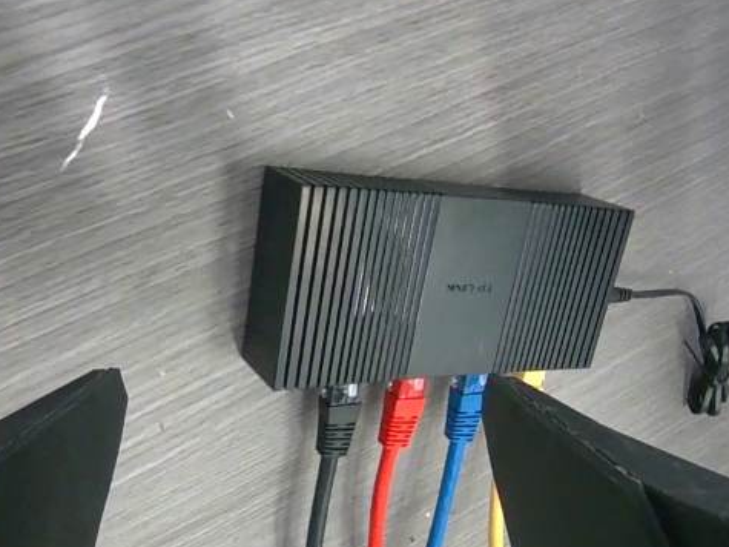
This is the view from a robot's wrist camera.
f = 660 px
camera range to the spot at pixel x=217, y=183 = 203mm
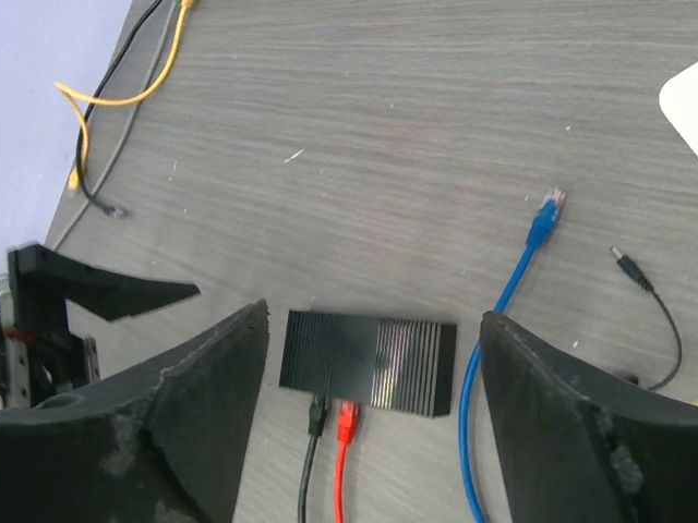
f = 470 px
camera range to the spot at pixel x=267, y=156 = 492mm
